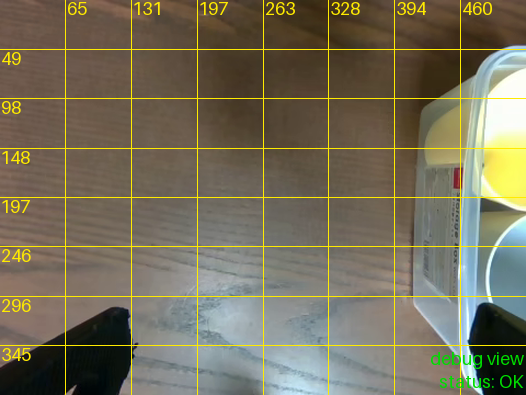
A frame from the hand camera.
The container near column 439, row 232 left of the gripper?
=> No
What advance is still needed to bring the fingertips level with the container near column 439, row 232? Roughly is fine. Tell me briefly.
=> 12 centimetres from the fingertips.
